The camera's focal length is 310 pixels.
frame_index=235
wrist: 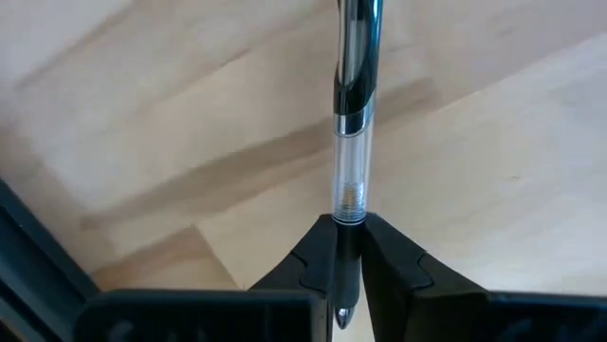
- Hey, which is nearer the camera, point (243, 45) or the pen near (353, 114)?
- The pen near (353, 114).
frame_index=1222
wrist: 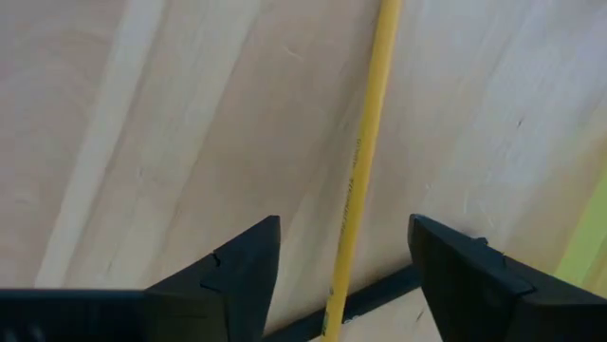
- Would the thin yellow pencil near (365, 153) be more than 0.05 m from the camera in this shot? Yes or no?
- Yes.
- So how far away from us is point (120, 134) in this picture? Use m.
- 0.123 m.
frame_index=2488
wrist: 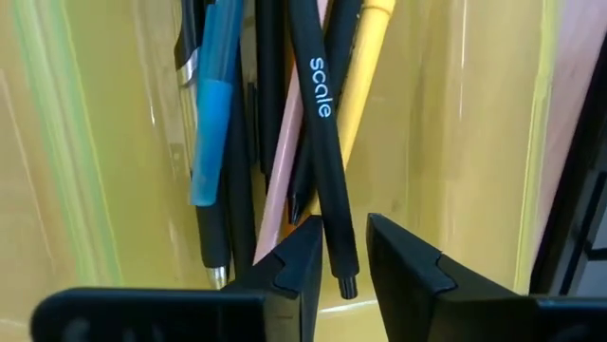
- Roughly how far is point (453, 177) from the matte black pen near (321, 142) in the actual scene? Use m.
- 0.081 m.
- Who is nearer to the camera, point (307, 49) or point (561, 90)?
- Point (307, 49).
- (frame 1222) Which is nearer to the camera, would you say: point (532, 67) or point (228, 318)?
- Point (228, 318).
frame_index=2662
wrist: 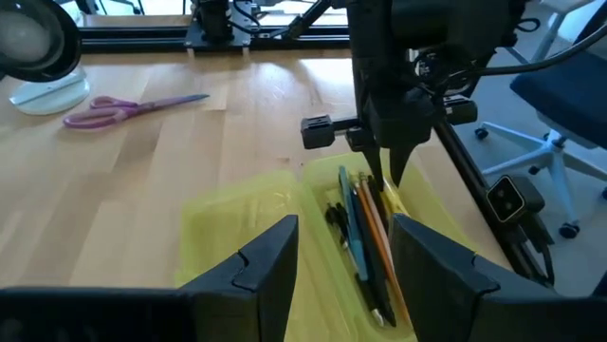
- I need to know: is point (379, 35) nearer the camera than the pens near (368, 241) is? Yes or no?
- Yes.
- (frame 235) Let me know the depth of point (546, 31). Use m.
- 0.106 m.
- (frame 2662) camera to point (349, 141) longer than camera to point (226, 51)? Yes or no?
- No.
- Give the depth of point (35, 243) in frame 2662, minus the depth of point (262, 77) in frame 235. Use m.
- 0.225 m.
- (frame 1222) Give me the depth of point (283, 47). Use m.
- 0.118 m.
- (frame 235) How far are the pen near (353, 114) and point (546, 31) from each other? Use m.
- 0.082 m.
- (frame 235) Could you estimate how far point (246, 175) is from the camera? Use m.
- 0.120 m.
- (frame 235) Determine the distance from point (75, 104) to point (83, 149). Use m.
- 0.017 m.
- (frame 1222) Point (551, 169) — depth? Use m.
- 0.130 m.
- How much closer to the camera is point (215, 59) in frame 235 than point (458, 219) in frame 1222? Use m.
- 0.027 m.
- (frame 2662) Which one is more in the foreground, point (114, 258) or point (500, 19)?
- Point (500, 19).
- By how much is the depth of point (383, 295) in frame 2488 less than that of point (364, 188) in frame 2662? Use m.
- 0.306 m.
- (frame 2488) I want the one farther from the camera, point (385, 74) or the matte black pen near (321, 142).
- Point (385, 74).
